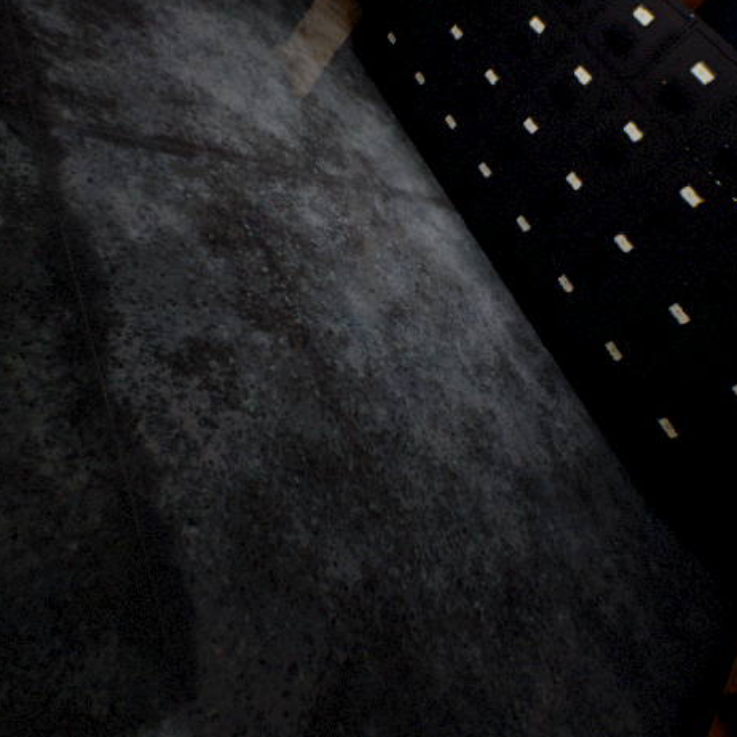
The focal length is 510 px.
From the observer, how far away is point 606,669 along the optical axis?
1734 mm

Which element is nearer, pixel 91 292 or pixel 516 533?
pixel 91 292

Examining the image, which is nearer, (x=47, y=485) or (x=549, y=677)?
(x=47, y=485)

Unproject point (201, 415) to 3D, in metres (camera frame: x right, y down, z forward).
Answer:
(-0.41, 0.11, 1.25)

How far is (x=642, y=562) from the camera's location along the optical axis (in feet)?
7.20

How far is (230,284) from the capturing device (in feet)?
5.01

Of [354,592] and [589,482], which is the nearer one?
[354,592]

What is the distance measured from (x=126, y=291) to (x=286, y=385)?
50 cm

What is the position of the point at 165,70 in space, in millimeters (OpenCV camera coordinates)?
(-811, -1186, 1872)

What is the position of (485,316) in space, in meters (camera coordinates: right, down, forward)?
(0.56, -0.26, 2.47)

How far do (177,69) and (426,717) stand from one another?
2.30 metres

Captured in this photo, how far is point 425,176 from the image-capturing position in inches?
116

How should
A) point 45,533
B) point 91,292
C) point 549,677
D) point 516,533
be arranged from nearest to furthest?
1. point 45,533
2. point 91,292
3. point 549,677
4. point 516,533

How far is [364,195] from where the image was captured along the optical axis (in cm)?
236

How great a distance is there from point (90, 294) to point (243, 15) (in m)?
2.23

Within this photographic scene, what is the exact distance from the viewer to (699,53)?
2.11 m

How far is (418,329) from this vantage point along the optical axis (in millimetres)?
2054

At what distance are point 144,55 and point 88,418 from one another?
1570 mm

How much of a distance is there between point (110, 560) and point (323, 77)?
2.75 meters

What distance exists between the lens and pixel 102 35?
1741mm

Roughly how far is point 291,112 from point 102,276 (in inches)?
59.3

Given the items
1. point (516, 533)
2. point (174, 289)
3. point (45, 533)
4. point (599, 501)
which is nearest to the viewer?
point (45, 533)

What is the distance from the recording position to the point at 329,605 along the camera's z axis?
1232 millimetres
